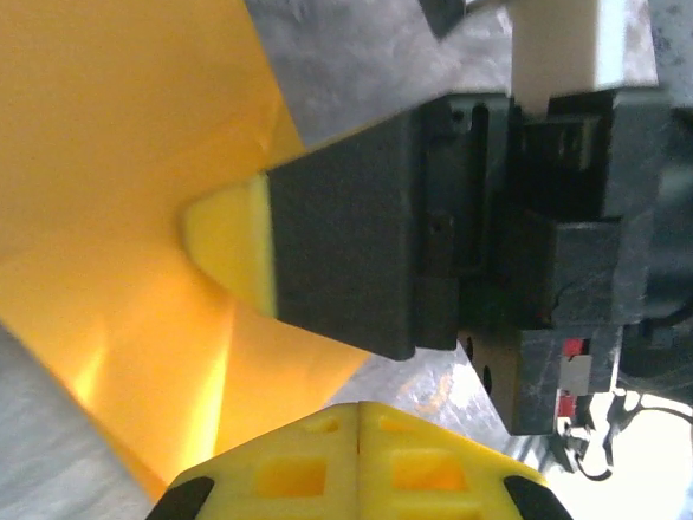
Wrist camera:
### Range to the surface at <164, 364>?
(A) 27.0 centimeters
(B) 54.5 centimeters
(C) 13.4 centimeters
(C) 13.4 centimeters

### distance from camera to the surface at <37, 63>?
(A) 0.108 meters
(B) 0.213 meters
(A) 0.108 meters

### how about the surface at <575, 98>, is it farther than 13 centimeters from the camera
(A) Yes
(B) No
(B) No

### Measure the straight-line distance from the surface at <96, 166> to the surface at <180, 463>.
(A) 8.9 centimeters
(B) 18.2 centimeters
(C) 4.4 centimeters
(A) 8.9 centimeters

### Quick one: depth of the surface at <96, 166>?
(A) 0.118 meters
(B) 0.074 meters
(A) 0.118 meters

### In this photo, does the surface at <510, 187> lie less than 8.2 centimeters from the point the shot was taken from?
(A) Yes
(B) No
(B) No

